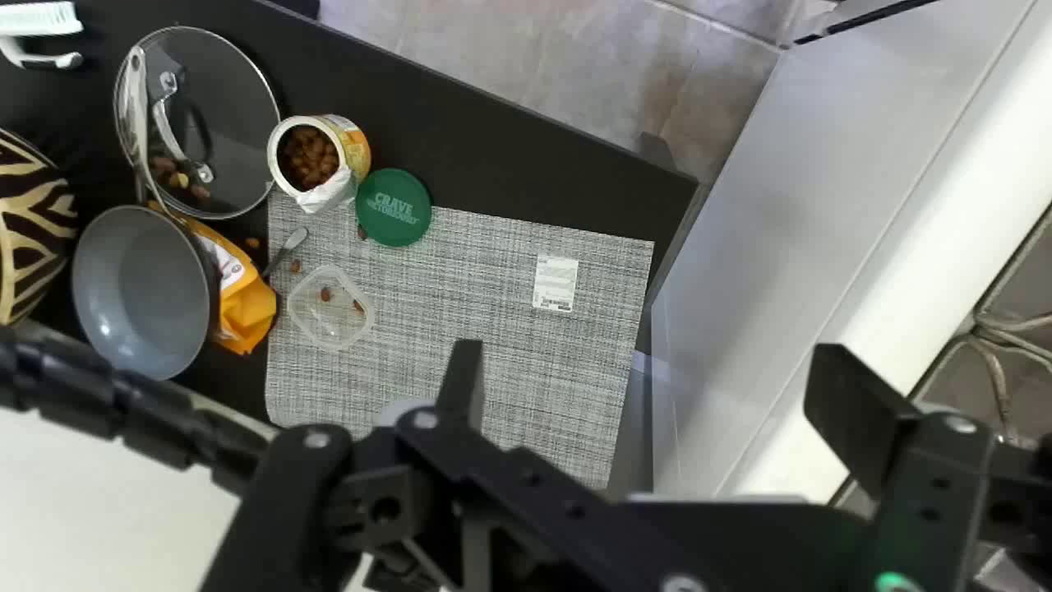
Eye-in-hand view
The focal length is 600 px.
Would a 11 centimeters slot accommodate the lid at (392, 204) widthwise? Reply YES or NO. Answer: YES
